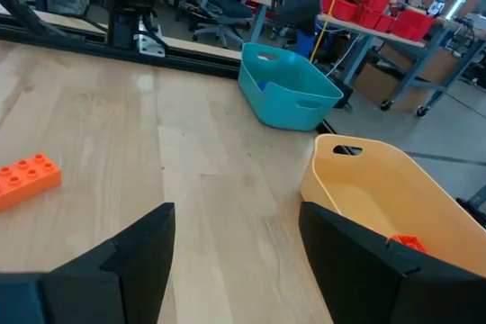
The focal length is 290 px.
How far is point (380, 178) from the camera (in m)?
0.395
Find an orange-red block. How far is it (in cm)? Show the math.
Position in the image: (6, 185)
Edges: (12, 164), (26, 199)
Size in pixels = √((26 − 12)² + (199 − 164)²) = 38 px
True size ≈ 3.5 cm
Depth = focal length × true size ÷ size in pixels = 290 × 3.5 ÷ 38 = 26.7 cm
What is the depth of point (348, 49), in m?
2.877
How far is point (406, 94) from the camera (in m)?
3.034
